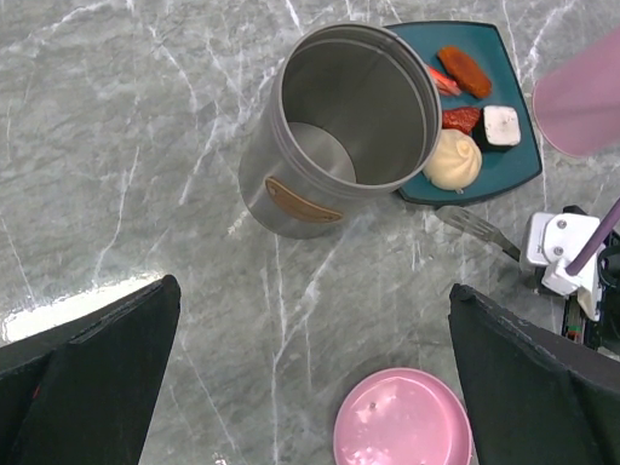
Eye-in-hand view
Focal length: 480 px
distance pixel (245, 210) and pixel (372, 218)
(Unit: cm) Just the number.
11.6
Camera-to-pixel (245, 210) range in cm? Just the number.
40.5
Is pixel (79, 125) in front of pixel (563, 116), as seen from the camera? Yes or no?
yes
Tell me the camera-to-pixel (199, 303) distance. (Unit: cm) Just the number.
38.0
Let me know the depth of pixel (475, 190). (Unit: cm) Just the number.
45.3
